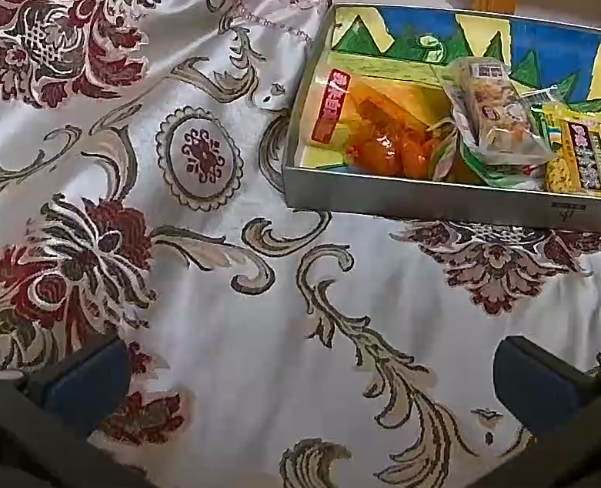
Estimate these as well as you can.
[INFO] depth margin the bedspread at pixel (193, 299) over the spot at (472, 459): 7.1 centimeters
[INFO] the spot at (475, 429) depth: 21.8 centimeters
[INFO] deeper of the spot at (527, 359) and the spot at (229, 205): the spot at (229, 205)
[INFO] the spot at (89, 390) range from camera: 11.5 centimeters
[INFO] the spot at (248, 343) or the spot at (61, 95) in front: the spot at (248, 343)
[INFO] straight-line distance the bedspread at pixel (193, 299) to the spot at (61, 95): 21.2 centimeters
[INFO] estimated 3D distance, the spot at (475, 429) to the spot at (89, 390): 16.2 centimeters
